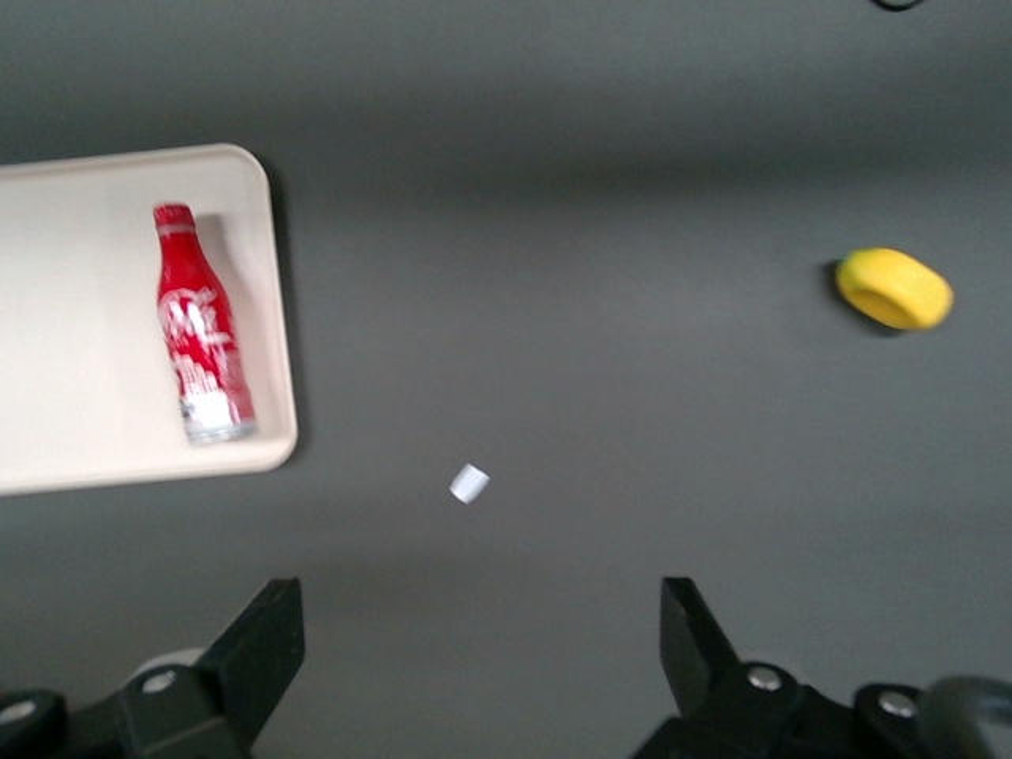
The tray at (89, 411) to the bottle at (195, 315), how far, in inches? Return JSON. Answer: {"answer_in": 6.0}
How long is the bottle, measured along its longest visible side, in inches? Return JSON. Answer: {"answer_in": 7.4}
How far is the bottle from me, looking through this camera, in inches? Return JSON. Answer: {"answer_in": 18.3}
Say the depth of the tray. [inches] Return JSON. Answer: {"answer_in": 20.4}
